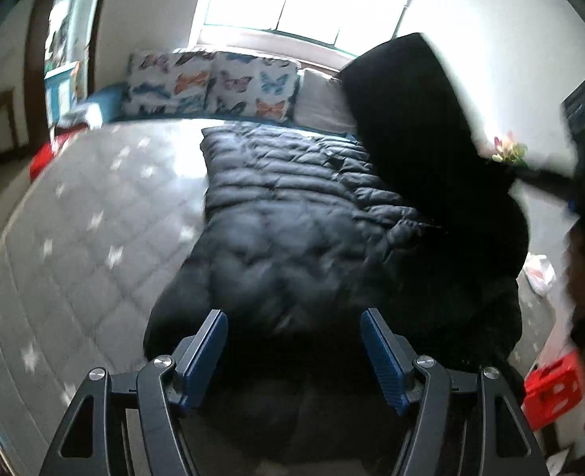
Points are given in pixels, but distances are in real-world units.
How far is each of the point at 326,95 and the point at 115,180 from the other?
202.0 cm

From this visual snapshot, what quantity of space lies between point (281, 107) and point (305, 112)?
227mm

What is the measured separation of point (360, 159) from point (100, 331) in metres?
0.555

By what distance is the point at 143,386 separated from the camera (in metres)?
0.059

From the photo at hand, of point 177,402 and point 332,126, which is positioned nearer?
point 177,402

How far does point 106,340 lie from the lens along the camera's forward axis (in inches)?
7.66

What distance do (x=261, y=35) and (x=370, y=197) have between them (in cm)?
293.9

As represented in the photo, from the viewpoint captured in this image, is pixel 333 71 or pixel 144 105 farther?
pixel 333 71

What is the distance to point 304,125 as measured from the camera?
1.997m

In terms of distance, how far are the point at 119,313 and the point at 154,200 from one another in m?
0.187

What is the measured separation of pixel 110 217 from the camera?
11.73 inches

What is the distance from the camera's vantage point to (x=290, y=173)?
1.308 feet

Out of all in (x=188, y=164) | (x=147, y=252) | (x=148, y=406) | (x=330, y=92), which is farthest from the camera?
(x=330, y=92)

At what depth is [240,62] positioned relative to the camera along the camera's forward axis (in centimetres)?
154.6

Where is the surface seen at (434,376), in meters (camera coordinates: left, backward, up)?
(-0.048, -0.064, -0.046)

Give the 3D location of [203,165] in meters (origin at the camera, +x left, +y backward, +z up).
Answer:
(0.166, -0.430, 0.136)

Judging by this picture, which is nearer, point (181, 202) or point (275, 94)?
point (181, 202)

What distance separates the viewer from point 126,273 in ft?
0.826

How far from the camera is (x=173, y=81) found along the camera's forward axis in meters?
1.462

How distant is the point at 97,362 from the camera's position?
0.174 meters

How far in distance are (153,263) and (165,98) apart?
1.848 metres

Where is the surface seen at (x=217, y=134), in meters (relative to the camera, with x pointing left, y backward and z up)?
(0.154, -0.468, 0.215)

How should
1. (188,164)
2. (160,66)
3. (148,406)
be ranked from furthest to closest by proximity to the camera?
(160,66) > (188,164) > (148,406)
